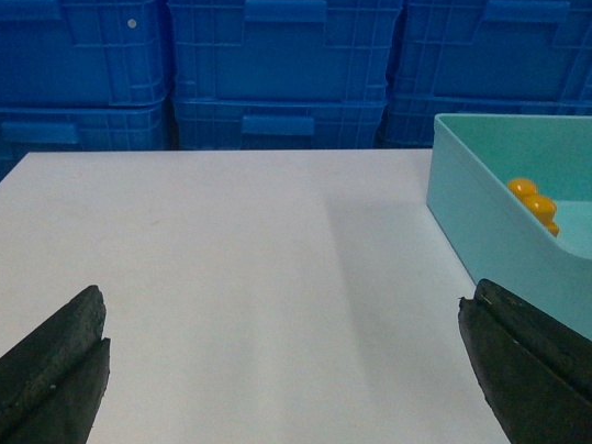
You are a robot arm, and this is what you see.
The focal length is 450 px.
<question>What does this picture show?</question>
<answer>A mostly empty white surface with two black gripper fingers in front, a teal bin holding some orange objects on the right, and blue containers lined up behind.</answer>
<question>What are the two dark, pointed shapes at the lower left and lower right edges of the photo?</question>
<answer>They are the fingers of the gripper.</answer>
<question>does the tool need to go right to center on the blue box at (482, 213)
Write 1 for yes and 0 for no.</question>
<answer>1</answer>
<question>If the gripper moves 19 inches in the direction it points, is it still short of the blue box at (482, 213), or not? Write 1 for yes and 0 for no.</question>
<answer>0</answer>
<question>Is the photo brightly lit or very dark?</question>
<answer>Brightly lit</answer>
